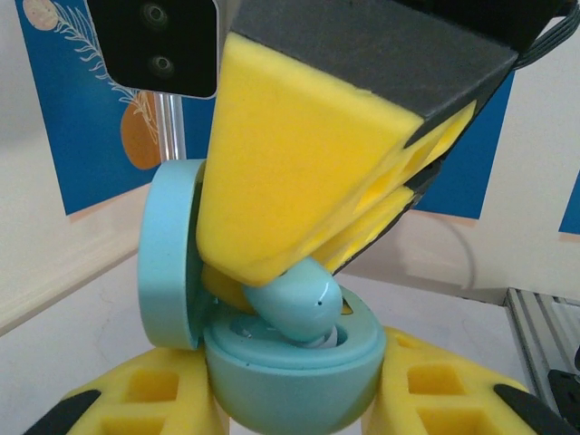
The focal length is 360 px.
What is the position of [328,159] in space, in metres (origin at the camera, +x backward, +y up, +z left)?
(-0.052, 0.008, -0.006)

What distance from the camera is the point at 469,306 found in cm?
60.7

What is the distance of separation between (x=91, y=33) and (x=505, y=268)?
842mm

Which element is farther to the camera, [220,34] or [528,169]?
[528,169]

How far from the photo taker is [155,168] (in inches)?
31.37

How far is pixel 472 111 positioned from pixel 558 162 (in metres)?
0.641

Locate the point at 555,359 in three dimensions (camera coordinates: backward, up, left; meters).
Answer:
(-0.496, -0.202, -0.373)

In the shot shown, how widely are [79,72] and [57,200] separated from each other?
217 mm

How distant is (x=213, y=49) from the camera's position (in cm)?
12.2

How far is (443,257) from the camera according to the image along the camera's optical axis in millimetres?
689

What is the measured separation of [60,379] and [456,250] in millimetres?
663

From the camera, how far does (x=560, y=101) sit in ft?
1.780

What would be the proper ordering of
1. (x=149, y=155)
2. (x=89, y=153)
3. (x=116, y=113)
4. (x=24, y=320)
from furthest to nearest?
1. (x=149, y=155)
2. (x=116, y=113)
3. (x=89, y=153)
4. (x=24, y=320)

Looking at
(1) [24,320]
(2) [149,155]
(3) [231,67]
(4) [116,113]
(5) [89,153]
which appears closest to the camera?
(3) [231,67]

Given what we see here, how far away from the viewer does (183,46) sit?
121 millimetres

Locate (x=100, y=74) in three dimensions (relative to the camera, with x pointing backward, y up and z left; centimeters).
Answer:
(-62.4, 24.9, 33.7)

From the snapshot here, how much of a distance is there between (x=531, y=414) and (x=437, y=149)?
0.048 m

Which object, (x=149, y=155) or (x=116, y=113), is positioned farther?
(x=149, y=155)

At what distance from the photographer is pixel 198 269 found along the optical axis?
0.228 ft

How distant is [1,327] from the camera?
53.0 centimetres

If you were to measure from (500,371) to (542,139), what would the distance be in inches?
14.39

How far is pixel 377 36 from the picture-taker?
0.202ft

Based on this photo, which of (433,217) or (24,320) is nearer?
(24,320)
